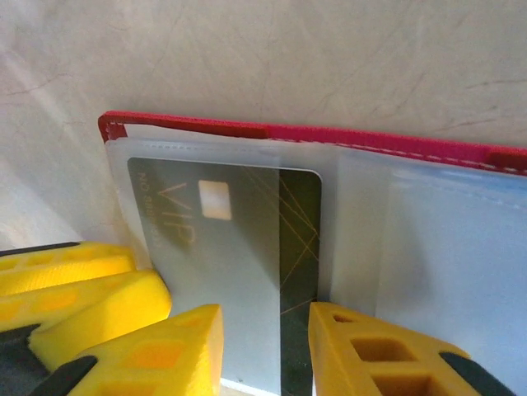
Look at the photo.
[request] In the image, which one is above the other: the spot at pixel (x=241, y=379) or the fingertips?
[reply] The fingertips.
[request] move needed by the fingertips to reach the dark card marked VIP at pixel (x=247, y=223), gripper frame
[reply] Left by 0.5 centimeters, then up by 2.9 centimeters, then forward by 0.7 centimeters.
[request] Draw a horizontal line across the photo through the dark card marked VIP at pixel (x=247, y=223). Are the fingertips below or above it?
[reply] Below.
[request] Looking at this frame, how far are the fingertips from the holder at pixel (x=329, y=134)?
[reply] 5.6 centimeters.
